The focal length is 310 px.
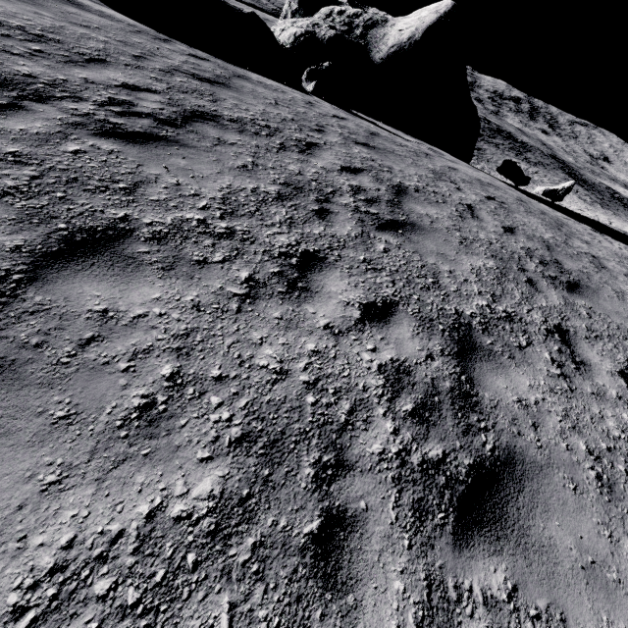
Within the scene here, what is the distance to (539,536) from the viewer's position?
95.7 inches

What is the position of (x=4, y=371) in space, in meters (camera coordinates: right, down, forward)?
(-1.93, 0.36, 1.96)

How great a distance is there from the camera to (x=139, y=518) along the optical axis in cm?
171

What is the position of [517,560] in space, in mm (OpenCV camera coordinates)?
(1458, 1767, 2248)

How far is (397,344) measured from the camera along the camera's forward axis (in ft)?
11.1

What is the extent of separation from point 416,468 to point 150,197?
3888 millimetres

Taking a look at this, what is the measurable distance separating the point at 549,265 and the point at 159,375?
785 centimetres

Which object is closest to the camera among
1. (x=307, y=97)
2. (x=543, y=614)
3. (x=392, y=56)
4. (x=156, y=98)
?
(x=543, y=614)

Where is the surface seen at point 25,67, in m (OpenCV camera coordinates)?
(-4.28, -3.65, 4.65)

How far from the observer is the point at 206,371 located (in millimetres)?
2418

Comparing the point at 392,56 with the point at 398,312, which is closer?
the point at 398,312

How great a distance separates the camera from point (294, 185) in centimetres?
511

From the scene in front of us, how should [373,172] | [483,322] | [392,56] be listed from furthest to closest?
1. [392,56]
2. [373,172]
3. [483,322]

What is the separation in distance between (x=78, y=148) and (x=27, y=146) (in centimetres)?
46

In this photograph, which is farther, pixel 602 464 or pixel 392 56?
pixel 392 56

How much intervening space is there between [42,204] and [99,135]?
1735 millimetres

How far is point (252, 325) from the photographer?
288cm

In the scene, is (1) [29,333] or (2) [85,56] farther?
(2) [85,56]

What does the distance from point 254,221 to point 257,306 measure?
1498mm

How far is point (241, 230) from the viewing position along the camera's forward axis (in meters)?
3.81

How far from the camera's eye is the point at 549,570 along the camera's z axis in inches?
89.7

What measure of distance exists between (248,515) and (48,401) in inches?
55.6

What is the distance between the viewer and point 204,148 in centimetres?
490
